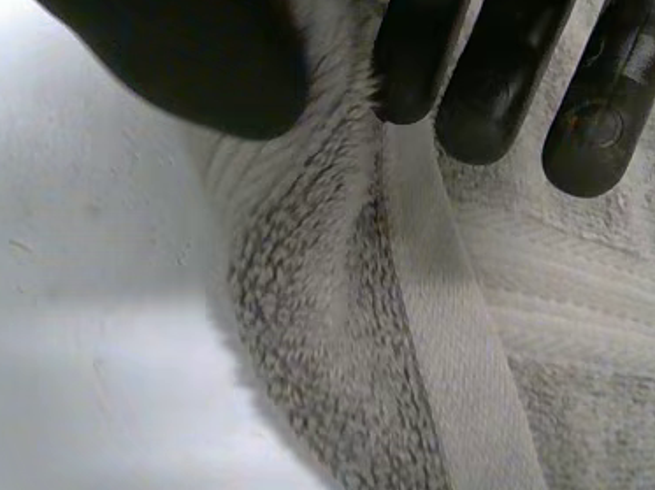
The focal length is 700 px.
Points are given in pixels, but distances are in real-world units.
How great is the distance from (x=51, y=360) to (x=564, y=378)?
0.128 m

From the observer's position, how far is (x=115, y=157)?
0.136 m

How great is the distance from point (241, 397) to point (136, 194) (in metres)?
0.045

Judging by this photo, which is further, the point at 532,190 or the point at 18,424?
the point at 532,190

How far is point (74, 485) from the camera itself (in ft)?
0.404

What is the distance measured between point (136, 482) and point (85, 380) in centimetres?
2.0

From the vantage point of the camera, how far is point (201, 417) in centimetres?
13.5

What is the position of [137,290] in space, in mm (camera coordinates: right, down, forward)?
(-35, 8, 134)

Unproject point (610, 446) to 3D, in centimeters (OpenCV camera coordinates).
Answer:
(7.7, 5.5, 19.0)

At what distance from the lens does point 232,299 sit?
13.9cm

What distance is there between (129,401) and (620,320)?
14.2 centimetres

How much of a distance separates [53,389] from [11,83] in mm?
56

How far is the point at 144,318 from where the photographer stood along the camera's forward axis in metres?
0.133

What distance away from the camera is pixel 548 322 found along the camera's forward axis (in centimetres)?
18.7

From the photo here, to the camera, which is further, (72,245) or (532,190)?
(532,190)

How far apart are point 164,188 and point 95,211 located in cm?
1.4

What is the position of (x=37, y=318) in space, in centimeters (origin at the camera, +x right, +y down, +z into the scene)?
(-5.0, 1.3, 12.5)

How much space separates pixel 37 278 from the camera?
0.126 meters

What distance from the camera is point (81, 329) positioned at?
0.128 meters

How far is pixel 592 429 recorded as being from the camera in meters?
0.188
